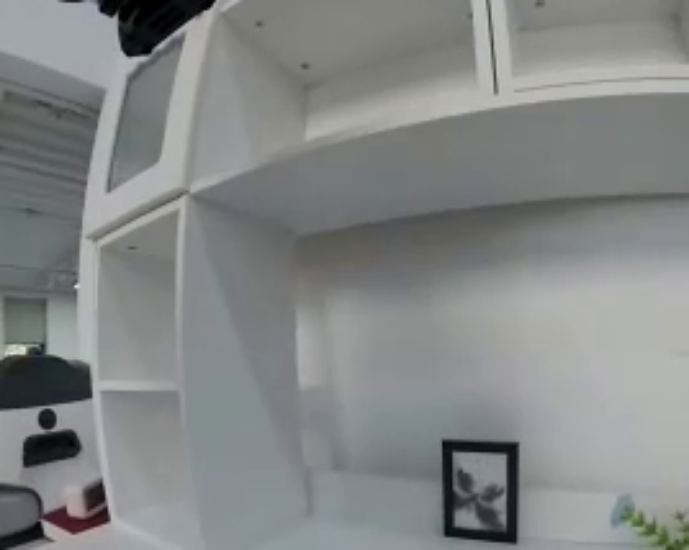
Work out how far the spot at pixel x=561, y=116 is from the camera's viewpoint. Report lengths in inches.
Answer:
13.0 inches
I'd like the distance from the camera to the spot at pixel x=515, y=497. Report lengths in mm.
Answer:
431 millimeters
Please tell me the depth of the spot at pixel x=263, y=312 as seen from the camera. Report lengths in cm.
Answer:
63.0 centimeters
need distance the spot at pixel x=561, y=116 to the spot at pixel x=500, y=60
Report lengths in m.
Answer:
0.079 meters
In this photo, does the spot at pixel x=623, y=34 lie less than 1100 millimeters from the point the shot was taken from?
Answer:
yes
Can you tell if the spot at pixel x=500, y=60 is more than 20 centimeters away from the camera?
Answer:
yes
